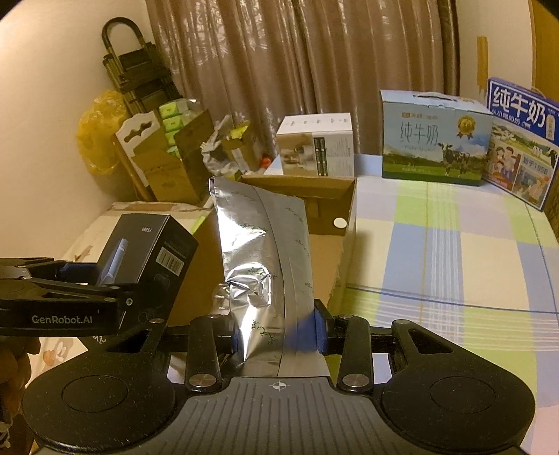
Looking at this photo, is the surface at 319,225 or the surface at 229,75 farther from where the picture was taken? I think the surface at 229,75.
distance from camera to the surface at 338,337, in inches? It's roughly 3.7 inches from the lens.
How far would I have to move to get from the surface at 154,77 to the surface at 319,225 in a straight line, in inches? approx 70.1 inches
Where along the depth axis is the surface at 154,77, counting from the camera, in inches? It's roughly 57.1 inches from the lens.
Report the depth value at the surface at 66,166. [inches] That's 42.9 inches.
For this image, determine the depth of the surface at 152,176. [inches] 46.0 inches from the camera.
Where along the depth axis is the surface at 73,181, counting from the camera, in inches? Depth: 45.5 inches.
